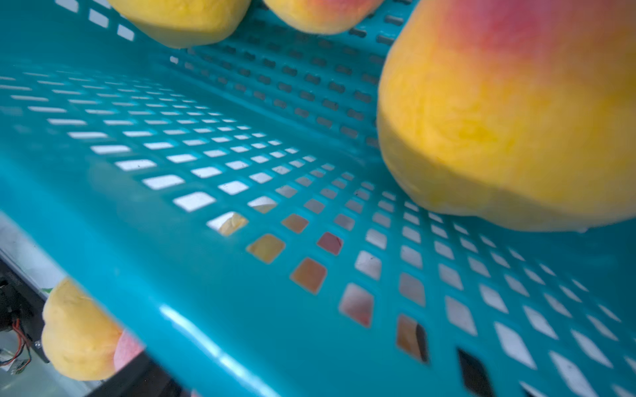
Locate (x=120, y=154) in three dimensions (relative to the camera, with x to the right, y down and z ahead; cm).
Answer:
(-5.8, -1.2, 6.8)

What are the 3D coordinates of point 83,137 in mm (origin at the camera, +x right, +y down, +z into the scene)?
(-70, -18, 68)

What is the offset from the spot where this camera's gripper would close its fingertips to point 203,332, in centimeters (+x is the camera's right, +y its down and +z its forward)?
(-2.2, -2.6, -5.2)

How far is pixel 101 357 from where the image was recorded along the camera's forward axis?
14.5cm

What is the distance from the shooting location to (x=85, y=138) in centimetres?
6.8

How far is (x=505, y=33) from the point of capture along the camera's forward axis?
55 millimetres

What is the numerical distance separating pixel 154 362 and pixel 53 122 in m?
0.077

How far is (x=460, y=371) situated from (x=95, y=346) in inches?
7.97

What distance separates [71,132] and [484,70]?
0.120 m

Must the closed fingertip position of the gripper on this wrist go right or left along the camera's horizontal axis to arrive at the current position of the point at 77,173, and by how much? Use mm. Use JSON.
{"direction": "left", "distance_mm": 62}

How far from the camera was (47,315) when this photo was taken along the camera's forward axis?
144mm

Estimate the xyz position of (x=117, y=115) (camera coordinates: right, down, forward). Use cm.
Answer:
(-7.8, -3.1, 8.9)

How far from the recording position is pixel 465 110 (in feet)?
0.199

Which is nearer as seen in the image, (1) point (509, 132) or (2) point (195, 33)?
(1) point (509, 132)

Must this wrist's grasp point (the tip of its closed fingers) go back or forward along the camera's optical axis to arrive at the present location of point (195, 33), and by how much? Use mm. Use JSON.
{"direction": "forward", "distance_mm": 33}

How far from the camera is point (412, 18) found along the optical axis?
0.073m

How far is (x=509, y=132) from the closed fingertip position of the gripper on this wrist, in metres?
0.092

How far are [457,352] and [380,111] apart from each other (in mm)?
79

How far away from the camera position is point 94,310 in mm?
144

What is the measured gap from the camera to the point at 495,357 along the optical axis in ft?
0.202

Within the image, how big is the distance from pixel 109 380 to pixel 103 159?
0.059 metres

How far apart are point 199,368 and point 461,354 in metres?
0.066

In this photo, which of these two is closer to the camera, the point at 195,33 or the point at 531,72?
the point at 531,72

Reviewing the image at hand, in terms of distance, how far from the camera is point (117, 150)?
0.226ft
